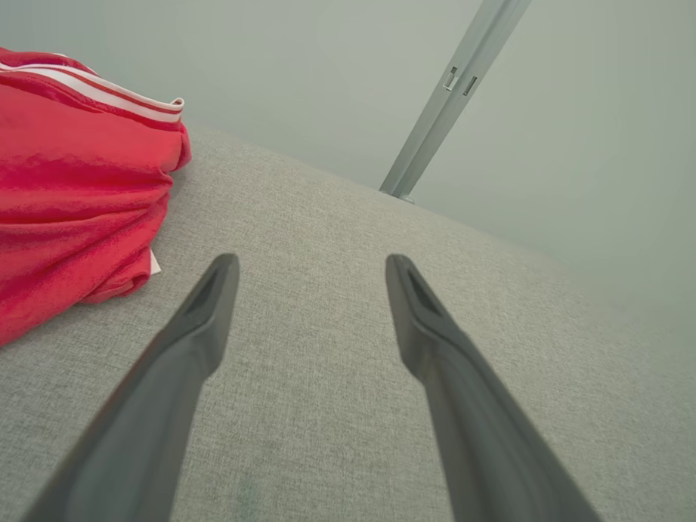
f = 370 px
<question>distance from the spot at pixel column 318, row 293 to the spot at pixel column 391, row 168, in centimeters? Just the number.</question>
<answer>56.8</answer>
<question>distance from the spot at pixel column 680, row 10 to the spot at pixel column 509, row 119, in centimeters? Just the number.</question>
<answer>29.8</answer>
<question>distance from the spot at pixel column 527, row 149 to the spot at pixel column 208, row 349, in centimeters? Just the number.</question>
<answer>82.7</answer>
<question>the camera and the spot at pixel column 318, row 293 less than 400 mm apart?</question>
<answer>yes</answer>
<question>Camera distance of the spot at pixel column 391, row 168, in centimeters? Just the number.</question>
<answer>77.9</answer>
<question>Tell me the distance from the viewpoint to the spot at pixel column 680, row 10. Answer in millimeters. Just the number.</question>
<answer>621</answer>
